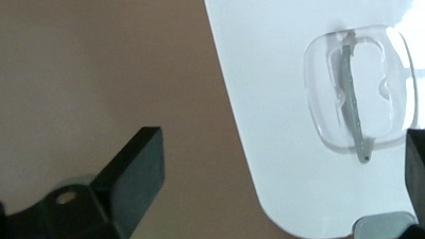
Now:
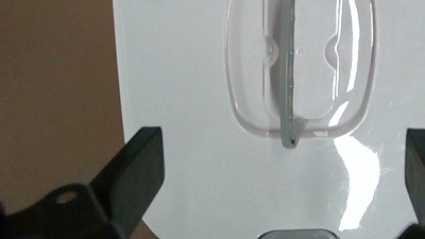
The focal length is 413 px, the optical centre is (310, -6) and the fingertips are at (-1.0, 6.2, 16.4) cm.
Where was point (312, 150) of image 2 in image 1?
[383, 157]
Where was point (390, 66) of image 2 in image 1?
out of view
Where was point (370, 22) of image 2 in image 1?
[408, 63]
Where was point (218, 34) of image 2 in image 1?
[300, 91]
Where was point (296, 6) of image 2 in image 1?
[352, 67]
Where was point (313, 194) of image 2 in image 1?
[389, 188]
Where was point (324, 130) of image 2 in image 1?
[389, 142]
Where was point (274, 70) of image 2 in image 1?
[344, 109]
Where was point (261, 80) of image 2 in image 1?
[336, 115]
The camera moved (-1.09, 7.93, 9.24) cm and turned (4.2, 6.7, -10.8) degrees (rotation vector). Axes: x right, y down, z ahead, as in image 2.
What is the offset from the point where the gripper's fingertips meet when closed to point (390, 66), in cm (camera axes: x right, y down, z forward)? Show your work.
In image 1: out of view, so can't triangulate
Estimated depth ≈ 27.3 cm
Right of the camera = (x - centre x) * depth / focal length = (390 - 310) * 27.3 / 413 = 5.3 cm
Down from the camera = (y - centre y) * depth / focal length = (66 - (-6)) * 27.3 / 413 = 4.8 cm
From the fingertips = (right, down, depth) - fingertips = (5.3, 4.8, 27.3) - (-1.0, 6.2, 16.4) = (6.3, -1.4, 10.9) cm
If I closed now, would that point be between the fingertips? no
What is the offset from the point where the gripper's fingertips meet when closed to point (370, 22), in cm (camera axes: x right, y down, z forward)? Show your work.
In image 1: (408, 63)
Lens distortion: small
Without the rotation = (408, 63) rotated by (-4.2, -6.7, 10.8) degrees = (342, 106)
Shift in y = 106 - 22 = 84 px
Pixels from centre = 106 - (-6) = 112 px
Depth = (focal length * move down - pixels from centre * move ahead) / shift = (413 * 7.93 - 112 * 9.24) / 84 = (3275.09 - 1034.88) / 84 = 2240.21 / 84 = 26.7 cm
Right of the camera = (x - centre x) * depth / focal length = (370 - 310) * 26.7 / 413 = 3.9 cm
Down from the camera = (y - centre y) * depth / focal length = (22 - (-6)) * 26.7 / 413 = 1.8 cm
From the fingertips = (right, down, depth) - fingertips = (3.9, 1.8, 26.7) - (-1.0, 6.2, 16.4) = (4.9, -4.4, 10.3) cm
If I closed now, would that point be between the fingertips? no
